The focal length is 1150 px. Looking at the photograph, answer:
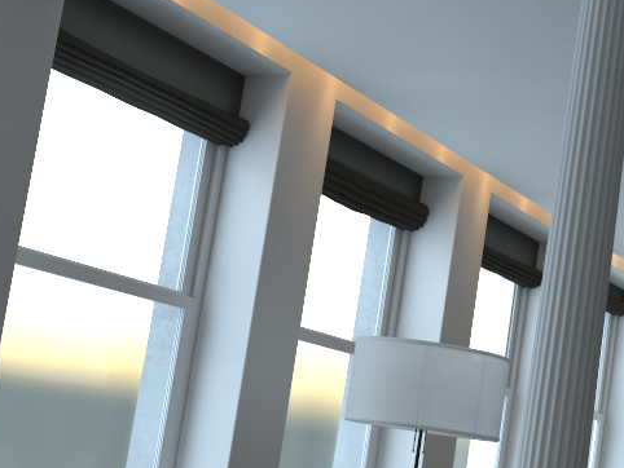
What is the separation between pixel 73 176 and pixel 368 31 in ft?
4.66

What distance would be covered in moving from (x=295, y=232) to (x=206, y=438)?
1.11m

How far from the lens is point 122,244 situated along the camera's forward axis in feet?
17.4

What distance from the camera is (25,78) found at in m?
4.38

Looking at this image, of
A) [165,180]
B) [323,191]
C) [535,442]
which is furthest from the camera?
[323,191]

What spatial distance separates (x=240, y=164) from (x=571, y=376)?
10.7 ft

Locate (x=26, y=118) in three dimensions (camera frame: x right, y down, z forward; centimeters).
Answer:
(-106, -43, 438)

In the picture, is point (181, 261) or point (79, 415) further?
point (181, 261)

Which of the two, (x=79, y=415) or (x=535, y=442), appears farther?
(x=79, y=415)

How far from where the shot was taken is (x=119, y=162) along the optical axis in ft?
17.4

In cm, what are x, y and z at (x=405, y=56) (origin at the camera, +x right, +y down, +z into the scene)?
(42, -79, 519)

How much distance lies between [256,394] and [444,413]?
3.77ft

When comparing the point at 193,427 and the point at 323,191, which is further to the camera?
the point at 323,191

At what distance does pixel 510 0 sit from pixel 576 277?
191 cm

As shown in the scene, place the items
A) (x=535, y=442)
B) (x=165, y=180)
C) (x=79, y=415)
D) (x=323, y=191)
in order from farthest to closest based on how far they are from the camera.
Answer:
(x=323, y=191)
(x=165, y=180)
(x=79, y=415)
(x=535, y=442)

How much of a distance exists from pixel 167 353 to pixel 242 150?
108cm

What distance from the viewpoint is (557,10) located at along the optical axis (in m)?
4.41

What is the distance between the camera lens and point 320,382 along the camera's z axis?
6.54m

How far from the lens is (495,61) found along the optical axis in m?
5.06

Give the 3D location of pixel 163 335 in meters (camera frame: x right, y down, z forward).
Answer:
(-0.70, 0.49, 5.49)

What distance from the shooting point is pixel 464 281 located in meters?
7.21

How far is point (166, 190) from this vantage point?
5.54 m

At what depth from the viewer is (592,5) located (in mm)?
2908
